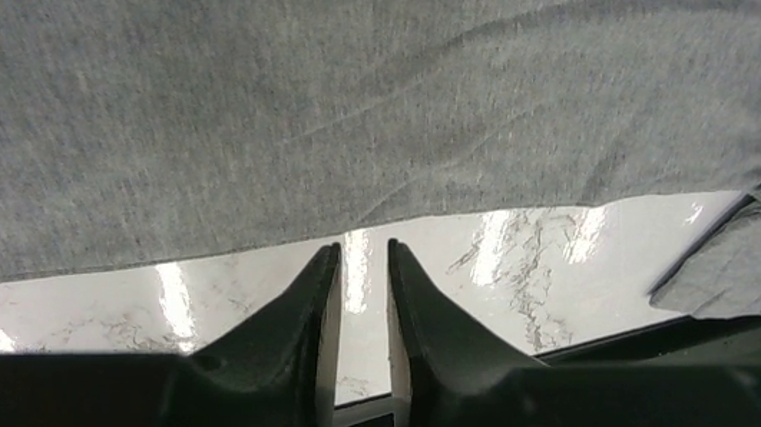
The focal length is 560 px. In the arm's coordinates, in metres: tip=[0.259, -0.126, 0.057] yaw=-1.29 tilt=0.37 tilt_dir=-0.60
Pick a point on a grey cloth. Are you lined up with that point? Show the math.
Grey cloth: at (185, 48)
Spot straight below the gripper: (321, 159)
Error right in the image ≈ -0.035 m
Error up in the image ≈ 0.044 m
Image right, in the arm's axes = (cos(yaw), sin(yaw)) = (cos(-1.29), sin(-1.29)) = (0.277, -0.961)
Image up, in the arm's axes = (-sin(yaw), cos(yaw)) = (0.961, 0.277)
Move = error right * image right + error up * image up = -0.035 * (0.277, -0.961) + 0.044 * (0.961, 0.277) = (0.033, 0.046) m
Goal = tip + move = (0.259, -0.126) + (0.033, 0.046) = (0.292, -0.080) m
Distance to move = sqrt(0.033^2 + 0.046^2) = 0.057 m
Lined up (within 0.02 m)? 0.057 >= 0.02, so no
